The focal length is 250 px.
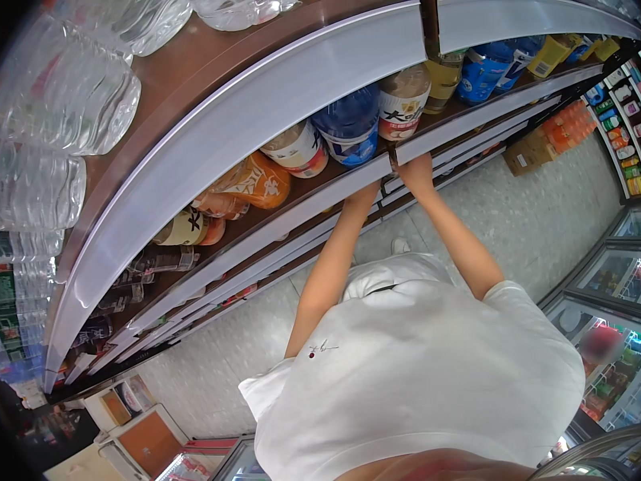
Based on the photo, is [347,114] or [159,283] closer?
[347,114]

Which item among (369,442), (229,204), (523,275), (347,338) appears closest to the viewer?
(369,442)

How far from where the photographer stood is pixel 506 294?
0.912ft

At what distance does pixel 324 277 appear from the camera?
423 millimetres

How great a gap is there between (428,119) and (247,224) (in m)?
0.33

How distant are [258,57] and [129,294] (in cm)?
49.1

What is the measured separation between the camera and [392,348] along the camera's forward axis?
0.25 meters

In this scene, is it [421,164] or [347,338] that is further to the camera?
[421,164]

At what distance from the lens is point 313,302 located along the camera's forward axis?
0.41 m

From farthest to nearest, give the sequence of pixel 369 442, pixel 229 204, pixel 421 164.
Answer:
pixel 421 164
pixel 229 204
pixel 369 442

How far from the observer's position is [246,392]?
26.5cm

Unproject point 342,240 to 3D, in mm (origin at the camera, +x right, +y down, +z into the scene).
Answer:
(39, -1, 440)

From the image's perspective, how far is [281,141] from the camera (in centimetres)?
23.4

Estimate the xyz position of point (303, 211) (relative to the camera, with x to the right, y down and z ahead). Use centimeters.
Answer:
(-2.8, -4.6, 39.5)

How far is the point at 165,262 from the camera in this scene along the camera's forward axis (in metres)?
0.32

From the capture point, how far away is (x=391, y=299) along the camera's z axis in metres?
0.36

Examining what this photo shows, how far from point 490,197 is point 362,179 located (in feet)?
4.09

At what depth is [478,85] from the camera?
0.25 m

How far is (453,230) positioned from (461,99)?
0.22 m

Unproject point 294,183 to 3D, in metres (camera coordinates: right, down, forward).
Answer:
(-0.039, -0.084, 0.361)

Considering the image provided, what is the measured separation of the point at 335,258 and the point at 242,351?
1419mm

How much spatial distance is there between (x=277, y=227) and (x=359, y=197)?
0.514 ft

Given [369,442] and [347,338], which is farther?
[347,338]
